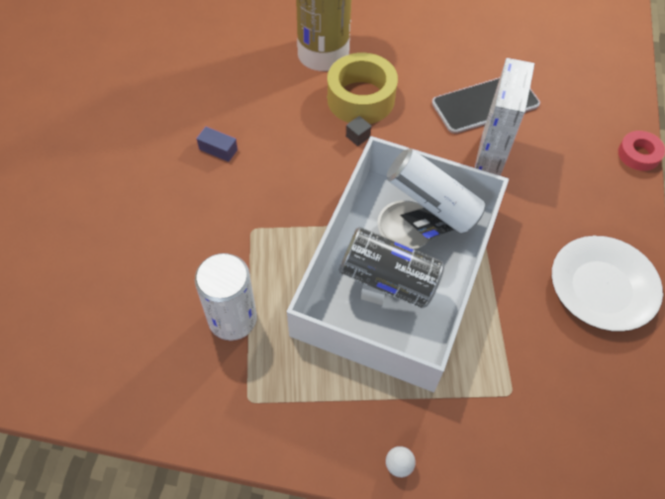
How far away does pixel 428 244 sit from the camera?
97.4 cm

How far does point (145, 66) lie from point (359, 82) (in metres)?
0.366

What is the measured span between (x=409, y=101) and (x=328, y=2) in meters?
0.206

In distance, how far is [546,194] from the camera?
1027mm

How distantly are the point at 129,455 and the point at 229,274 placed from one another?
0.254m

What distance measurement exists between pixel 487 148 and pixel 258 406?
0.479 meters

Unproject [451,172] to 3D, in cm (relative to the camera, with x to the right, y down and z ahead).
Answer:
(16.8, -10.9, 97.2)

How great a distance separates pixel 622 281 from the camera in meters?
0.949

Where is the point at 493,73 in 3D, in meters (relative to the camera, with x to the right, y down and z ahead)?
(0.268, -0.293, 1.151)

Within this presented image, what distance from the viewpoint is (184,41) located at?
1.183 metres

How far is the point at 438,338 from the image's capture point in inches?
35.47

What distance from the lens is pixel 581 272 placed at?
955 millimetres

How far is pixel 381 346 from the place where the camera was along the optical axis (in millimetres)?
816

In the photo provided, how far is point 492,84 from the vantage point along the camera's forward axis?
1127mm

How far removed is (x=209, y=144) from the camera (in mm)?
1033

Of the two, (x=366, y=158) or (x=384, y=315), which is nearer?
(x=384, y=315)

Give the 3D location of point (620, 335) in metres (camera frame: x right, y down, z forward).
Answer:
(0.378, 0.112, 0.913)

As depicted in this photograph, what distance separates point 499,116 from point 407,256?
23.6 cm

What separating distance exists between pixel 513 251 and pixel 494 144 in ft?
0.506
